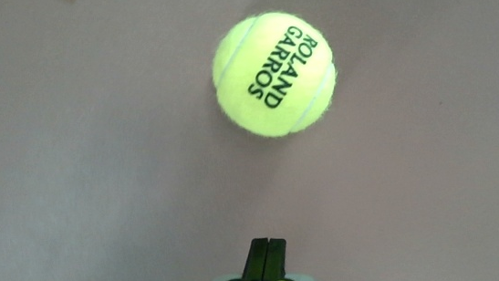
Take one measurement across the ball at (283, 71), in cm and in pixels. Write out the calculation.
Real size: about 6.1 cm
Edge pixels: (215, 88), (332, 60)
Size in the image = sqrt((332 - 215)^2 + (88 - 60)^2) = 120 px
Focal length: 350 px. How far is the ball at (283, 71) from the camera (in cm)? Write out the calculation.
Depth = focal length * real size / size in the image = 350 * 6.1 / 120 = 17.8 cm
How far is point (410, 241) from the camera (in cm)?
27.9
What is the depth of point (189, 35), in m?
0.206
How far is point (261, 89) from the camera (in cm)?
16.7
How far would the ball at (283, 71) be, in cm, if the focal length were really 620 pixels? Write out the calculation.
Depth = focal length * real size / size in the image = 620 * 6.1 / 120 = 31.5 cm
